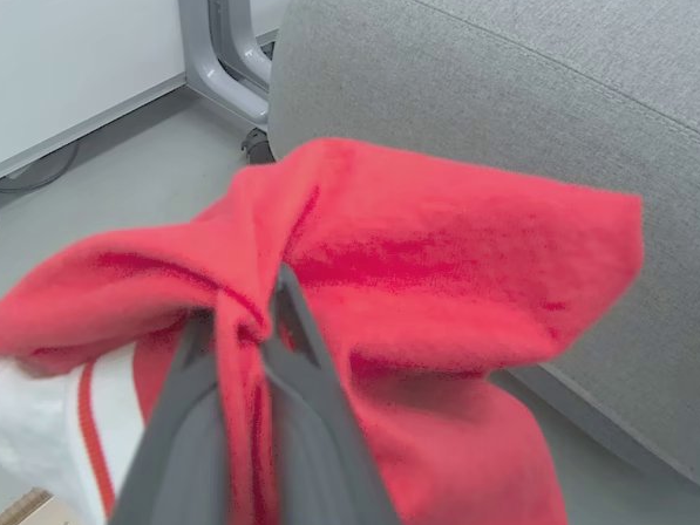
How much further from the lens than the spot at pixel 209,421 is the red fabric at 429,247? about 0.034 meters
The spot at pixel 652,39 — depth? about 0.384 meters
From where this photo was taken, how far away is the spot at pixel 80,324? about 0.093 meters
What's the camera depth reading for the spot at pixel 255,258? about 0.089 meters
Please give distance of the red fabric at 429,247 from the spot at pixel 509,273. about 0.015 meters
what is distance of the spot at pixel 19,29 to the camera about 0.568 meters
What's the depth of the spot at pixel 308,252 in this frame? about 0.106 meters
